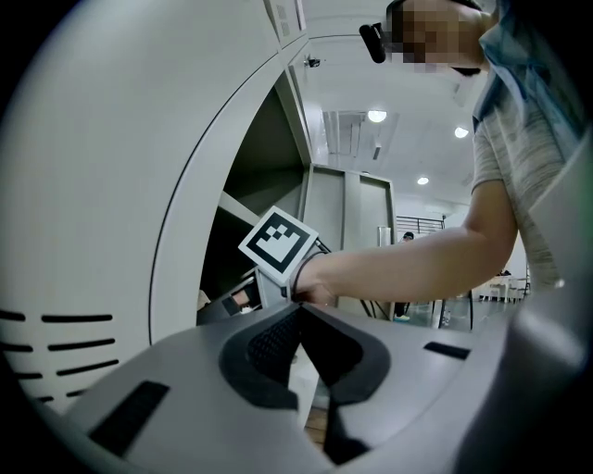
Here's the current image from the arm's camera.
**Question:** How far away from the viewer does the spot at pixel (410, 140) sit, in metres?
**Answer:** 2.47m

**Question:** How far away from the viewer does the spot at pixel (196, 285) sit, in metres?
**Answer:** 0.07m

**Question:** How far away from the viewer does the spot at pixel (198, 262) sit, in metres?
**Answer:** 0.08m

